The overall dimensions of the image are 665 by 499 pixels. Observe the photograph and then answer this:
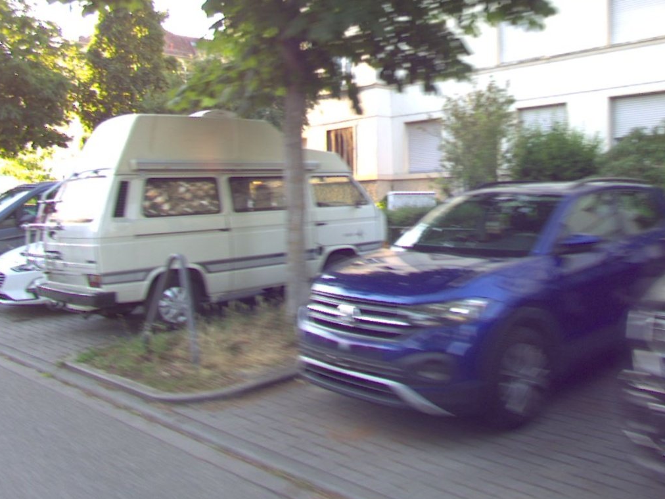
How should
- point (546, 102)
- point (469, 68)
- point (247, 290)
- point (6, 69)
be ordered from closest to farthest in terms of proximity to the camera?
1. point (469, 68)
2. point (247, 290)
3. point (6, 69)
4. point (546, 102)

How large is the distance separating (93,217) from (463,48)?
4.23 m

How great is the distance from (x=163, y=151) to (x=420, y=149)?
47.3 feet

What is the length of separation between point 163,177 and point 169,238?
0.69 meters

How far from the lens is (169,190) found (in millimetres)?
7885

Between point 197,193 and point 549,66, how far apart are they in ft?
41.5

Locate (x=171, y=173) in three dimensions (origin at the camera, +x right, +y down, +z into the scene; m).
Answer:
(-1.83, -0.86, 7.81)

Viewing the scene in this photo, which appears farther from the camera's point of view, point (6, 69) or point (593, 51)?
point (593, 51)

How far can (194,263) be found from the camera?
7785 mm

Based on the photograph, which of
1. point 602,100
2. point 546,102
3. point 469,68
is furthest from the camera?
point 546,102

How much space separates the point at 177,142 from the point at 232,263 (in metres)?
1.54

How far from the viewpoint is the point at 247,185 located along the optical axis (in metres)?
10.1

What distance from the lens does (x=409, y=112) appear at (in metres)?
21.2

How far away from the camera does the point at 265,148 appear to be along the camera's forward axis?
867 cm

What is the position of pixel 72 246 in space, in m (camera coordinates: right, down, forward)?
(-2.79, -0.05, 7.56)

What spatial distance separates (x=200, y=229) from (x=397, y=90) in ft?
9.15

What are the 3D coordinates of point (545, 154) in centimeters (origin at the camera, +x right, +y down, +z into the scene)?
(447, -193, 1320)

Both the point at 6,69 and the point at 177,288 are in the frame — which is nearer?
the point at 177,288

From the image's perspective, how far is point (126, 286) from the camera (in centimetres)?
737

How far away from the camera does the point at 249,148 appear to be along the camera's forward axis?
28.0 feet

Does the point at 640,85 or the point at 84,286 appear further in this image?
the point at 640,85

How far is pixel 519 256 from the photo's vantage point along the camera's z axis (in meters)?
4.33

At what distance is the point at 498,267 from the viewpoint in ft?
14.0
